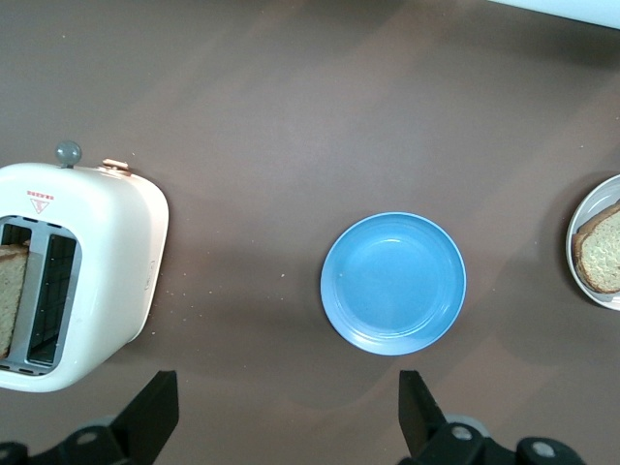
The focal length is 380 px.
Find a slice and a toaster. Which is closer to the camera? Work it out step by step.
Slice: at (597, 237), depth ≈ 51.7 cm
Toaster: at (91, 225), depth ≈ 35.0 cm
Compare the depths: 35.0 < 51.7
Closer to the camera: toaster
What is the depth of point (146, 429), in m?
0.123
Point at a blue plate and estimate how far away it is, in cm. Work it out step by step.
Pixel: (392, 276)
Edge pixels: (342, 334), (444, 233)
Size in the image = √((444 − 342)² + (334 − 233)²) = 144 px
Physical size ≈ 19.7 cm
Distance = focal length × physical size ÷ size in the image = 380 × 19.7 ÷ 144 = 52.0 cm
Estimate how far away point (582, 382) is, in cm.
56.7
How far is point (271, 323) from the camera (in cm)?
53.4
